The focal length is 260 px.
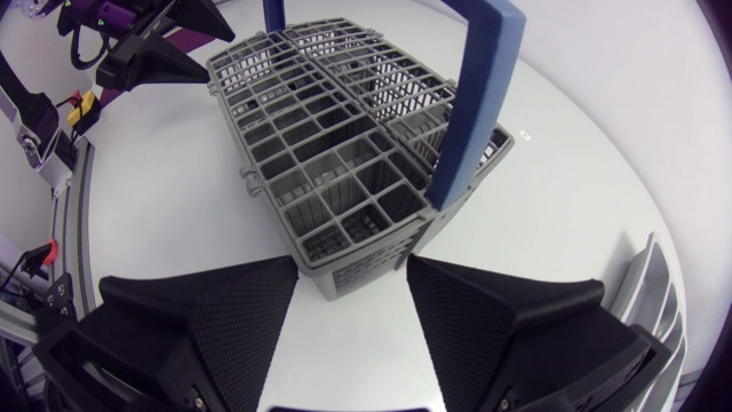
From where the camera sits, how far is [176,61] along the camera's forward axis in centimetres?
15.4

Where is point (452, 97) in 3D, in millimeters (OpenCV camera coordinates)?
(65, -64, 159)

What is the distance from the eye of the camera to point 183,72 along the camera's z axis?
0.544 feet

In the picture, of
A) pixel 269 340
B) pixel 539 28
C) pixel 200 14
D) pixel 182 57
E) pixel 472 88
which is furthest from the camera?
pixel 539 28

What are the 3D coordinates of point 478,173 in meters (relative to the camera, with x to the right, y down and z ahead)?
(0.066, -0.010, 0.128)

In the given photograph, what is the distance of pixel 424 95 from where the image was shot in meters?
0.157

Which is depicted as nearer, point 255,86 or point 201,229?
point 255,86

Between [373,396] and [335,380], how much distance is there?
34mm

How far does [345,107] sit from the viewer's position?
0.486 feet

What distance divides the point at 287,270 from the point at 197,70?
187 mm

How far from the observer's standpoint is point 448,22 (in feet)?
1.749

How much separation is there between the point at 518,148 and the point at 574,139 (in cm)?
16.5

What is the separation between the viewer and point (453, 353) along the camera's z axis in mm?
67

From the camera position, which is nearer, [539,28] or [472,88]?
[472,88]

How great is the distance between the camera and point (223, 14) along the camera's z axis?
572 mm

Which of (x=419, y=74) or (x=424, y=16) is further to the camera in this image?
(x=424, y=16)

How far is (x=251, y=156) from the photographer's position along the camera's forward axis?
0.128m

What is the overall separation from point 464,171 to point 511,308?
0.063m

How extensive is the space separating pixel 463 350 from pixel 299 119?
14.2 centimetres

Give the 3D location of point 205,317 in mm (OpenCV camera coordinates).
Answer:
(-35, 29, 49)

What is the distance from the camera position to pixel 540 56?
0.423 m

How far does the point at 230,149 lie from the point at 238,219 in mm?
98

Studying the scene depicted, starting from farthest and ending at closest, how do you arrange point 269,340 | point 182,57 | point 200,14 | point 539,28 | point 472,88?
point 539,28
point 200,14
point 182,57
point 269,340
point 472,88
